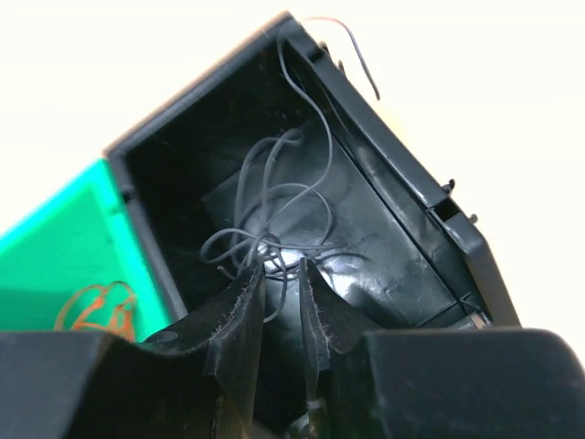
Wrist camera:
<question>camera-to-point at 492,297 minus camera-to-point at 236,388 (centimeters)?</question>
<answer>6.4</answer>
<question>camera-to-point at 16,200 minus camera-to-point at 465,95 (centimeters)?</question>
<answer>10.8</answer>
<question>camera-to-point at 319,221 minus camera-to-point at 280,71 (centimeters)?</question>
<answer>3.7</answer>
<question>Kindly provide the distance between the point at 319,221 and the point at 280,71. Give it in centimeters.</question>
<answer>8.8</answer>
